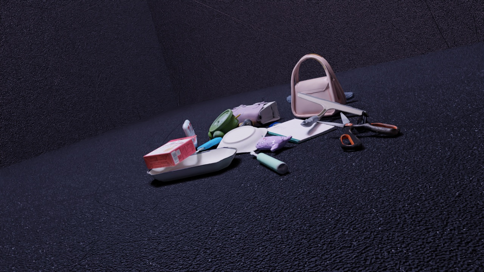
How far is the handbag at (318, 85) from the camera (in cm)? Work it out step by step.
Edge pixels: (309, 53), (309, 117)
Actual span across the view ~ 23.6 cm
Span in pixels = 117 - 53 = 64 px
Focal length ~ 350 px
Distance from the camera = focal length * actual span / span in pixels = 350 * 23.6 / 64 = 129.1 cm
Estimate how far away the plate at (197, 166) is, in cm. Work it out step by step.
Edge pixels: (148, 174), (236, 152)
Actual span across the view ~ 25.9 cm
Span in pixels = sqrt((236 - 148)**2 + (174 - 152)**2) = 91 px
Distance from the camera = focal length * actual span / span in pixels = 350 * 25.9 / 91 = 99.6 cm
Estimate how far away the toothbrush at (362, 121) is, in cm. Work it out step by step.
Edge pixels: (363, 113), (358, 132)
Actual span across the view ~ 5.9 cm
Span in pixels = sqrt((363 - 358)**2 + (132 - 113)**2) = 20 px
Distance from the camera = focal length * actual span / span in pixels = 350 * 5.9 / 20 = 103.2 cm
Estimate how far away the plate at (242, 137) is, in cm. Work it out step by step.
Edge pixels: (217, 148), (267, 129)
Actual span across the view ~ 17.3 cm
Span in pixels = sqrt((267 - 217)**2 + (148 - 129)**2) = 53 px
Distance from the camera = focal length * actual span / span in pixels = 350 * 17.3 / 53 = 114.2 cm
